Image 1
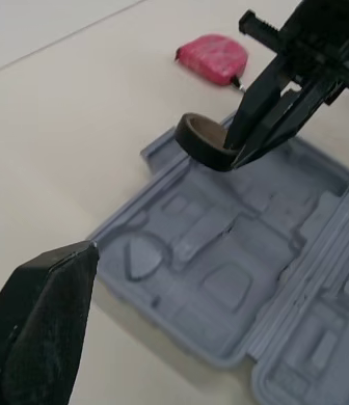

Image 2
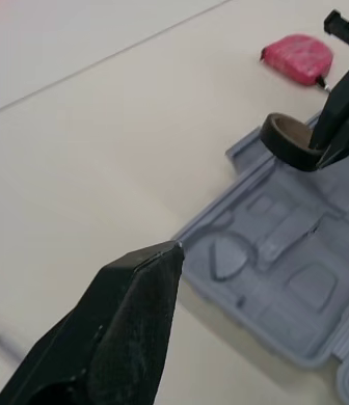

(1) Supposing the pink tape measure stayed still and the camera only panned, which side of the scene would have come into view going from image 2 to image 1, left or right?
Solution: right
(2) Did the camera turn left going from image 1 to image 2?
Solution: yes
